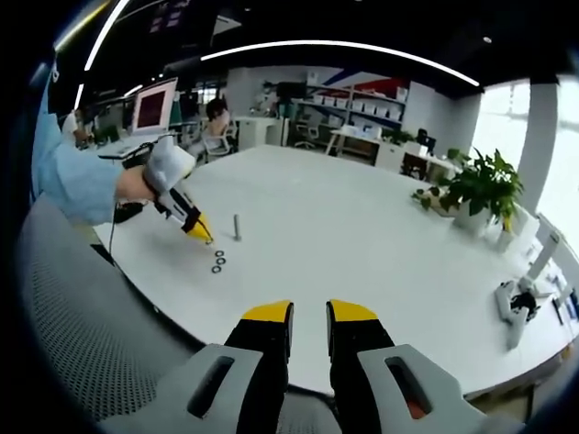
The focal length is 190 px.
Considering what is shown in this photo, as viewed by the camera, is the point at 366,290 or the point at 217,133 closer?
the point at 366,290

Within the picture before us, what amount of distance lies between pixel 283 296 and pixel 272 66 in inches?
245.79

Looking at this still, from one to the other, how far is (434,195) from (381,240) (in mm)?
393

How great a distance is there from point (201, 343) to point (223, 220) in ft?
1.030

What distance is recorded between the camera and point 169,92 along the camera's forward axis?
574 millimetres

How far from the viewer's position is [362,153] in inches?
174.37

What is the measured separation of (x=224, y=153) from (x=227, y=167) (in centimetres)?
174.2

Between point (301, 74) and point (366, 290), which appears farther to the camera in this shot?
point (301, 74)

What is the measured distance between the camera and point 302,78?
176.85 inches

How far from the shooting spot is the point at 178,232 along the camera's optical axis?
16.35 inches

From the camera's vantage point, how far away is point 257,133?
3.543 m

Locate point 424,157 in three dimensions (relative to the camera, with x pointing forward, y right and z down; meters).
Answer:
(2.292, 1.998, -0.901)

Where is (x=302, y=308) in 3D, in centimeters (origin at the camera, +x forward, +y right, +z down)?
(28.3, 1.9, 14.6)

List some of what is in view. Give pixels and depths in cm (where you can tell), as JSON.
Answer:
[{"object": "blue sleeve", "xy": [74, 175]}, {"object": "stud", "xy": [237, 227], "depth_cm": 39.9}, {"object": "loose washers", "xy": [218, 262], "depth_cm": 35.2}]

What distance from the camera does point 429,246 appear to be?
0.440 metres

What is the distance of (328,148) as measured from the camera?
310.8cm

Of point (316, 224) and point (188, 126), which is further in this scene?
point (188, 126)

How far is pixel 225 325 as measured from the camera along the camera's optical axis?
9.61 inches
